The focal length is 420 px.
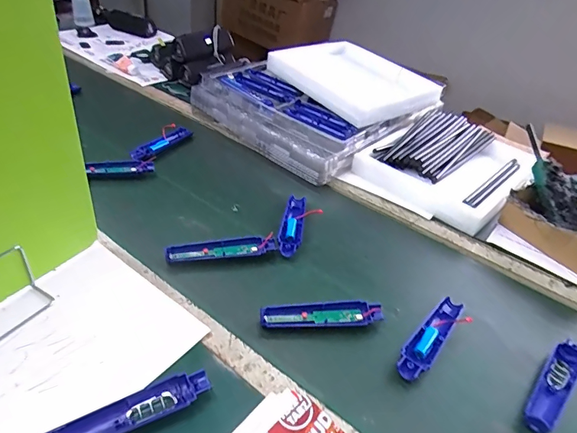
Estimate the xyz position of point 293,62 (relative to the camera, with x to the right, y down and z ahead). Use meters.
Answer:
(0.014, -0.425, 1.163)

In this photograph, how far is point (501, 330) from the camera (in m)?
0.625

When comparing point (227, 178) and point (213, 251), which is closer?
point (213, 251)

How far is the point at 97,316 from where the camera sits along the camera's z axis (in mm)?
548

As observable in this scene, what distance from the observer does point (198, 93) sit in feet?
3.412

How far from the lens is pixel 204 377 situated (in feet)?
1.587

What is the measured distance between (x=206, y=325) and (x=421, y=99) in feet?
2.492

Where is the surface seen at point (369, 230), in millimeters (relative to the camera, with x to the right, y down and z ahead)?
(150, 27, 784)

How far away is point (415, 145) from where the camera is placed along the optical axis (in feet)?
3.136

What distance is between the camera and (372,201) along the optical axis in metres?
0.844

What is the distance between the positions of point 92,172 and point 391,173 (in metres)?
0.601

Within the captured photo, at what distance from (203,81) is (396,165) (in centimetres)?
52.8

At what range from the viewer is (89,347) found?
1.684ft

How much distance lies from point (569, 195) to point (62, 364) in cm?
84.5

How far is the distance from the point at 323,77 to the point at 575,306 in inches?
34.38

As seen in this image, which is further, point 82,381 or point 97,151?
point 97,151

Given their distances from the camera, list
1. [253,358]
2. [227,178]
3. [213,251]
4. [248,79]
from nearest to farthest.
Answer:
1. [253,358]
2. [213,251]
3. [227,178]
4. [248,79]

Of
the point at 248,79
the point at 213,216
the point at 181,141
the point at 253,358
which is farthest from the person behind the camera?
the point at 248,79

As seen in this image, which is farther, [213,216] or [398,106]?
[398,106]

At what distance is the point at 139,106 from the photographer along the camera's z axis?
111.6 centimetres

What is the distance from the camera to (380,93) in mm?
1338

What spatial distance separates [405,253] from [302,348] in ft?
0.926

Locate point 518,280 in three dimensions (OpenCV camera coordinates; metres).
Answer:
(0.390, 0.109, 0.716)
